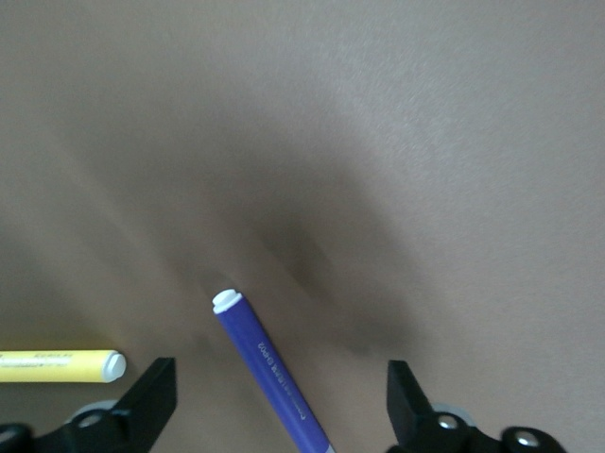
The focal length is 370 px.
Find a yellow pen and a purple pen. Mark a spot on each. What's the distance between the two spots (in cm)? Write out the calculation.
Yellow pen: at (104, 365), depth ≈ 18.2 cm
Purple pen: at (233, 311), depth ≈ 17.1 cm
Gap across the image ≈ 7.4 cm
Depth gap = 18.2 - 17.1 = 1.1 cm
Straight-line distance = √(gap across the image² + depth gap²) = √(7.4² + 1.1²) = 7.5 cm
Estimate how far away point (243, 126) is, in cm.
15.8
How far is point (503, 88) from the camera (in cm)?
14.4
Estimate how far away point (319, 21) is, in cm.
14.5
